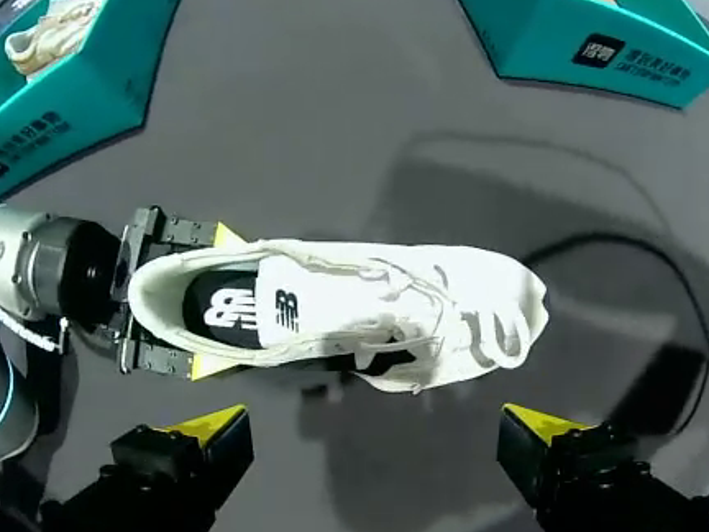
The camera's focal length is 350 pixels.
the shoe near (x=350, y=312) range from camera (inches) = 8
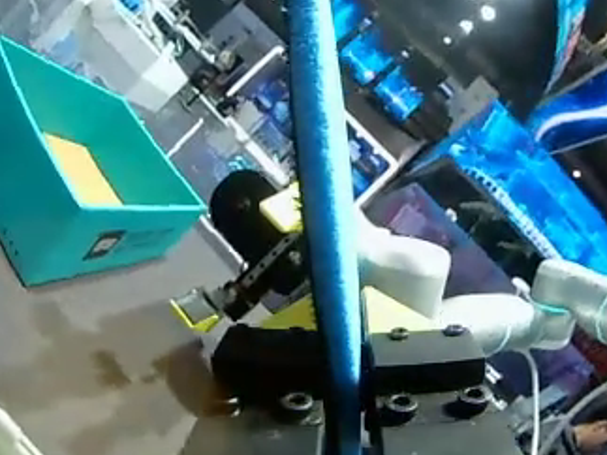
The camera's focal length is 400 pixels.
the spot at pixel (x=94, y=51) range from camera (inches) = 157
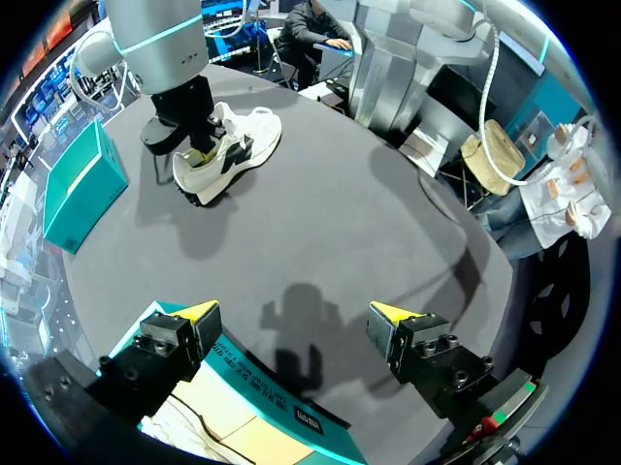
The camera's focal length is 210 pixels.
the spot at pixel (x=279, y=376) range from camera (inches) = 11
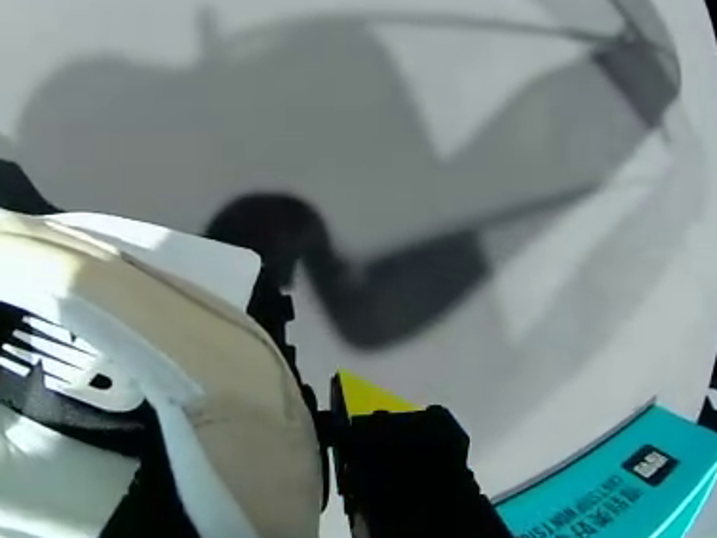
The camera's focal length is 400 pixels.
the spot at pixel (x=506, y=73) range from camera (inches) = 10
